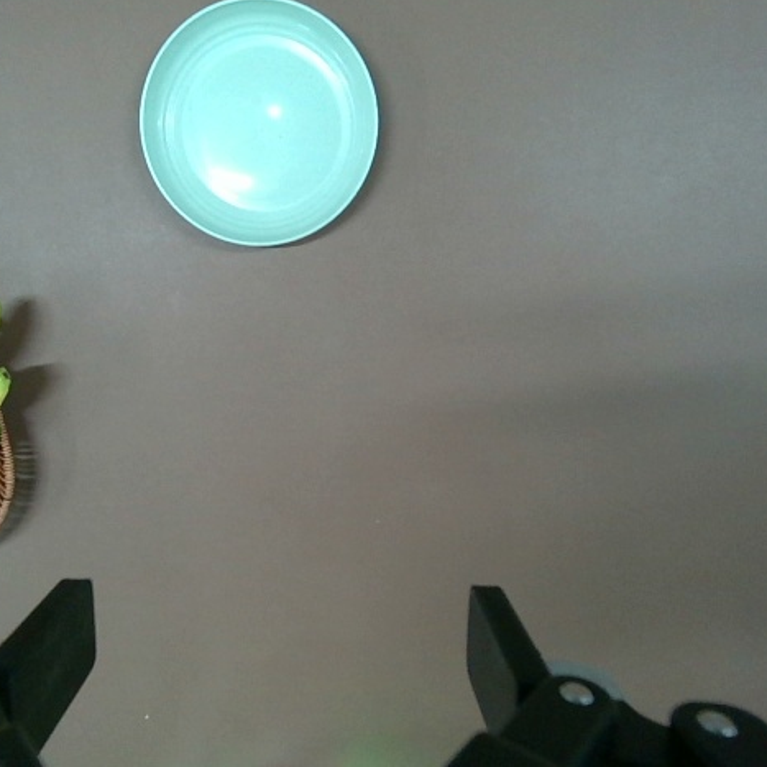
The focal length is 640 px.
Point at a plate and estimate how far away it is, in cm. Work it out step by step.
Pixel: (260, 109)
Endpoints: (140, 120), (376, 120)
Span in pixels = 376 − 140 = 236 px
True span ≈ 19.7 cm
Depth = focal length × true span ÷ span in pixels = 640 × 19.7 ÷ 236 = 53.4 cm
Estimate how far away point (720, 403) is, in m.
0.58
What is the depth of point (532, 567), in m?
0.62
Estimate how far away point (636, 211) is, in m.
0.55
